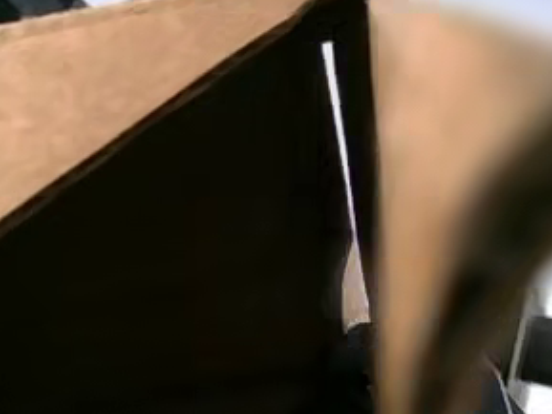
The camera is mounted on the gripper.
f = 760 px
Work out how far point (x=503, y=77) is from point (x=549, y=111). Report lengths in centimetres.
Approximately 0.8 centimetres

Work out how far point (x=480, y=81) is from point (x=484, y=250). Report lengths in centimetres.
Approximately 1.9 centimetres

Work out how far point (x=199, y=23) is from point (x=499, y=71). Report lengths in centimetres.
Approximately 3.3 centimetres

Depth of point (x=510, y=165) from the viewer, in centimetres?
Approximately 7.1 centimetres

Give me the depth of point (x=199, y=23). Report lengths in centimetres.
Approximately 6.3 centimetres

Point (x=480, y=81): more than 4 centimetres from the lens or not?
Yes

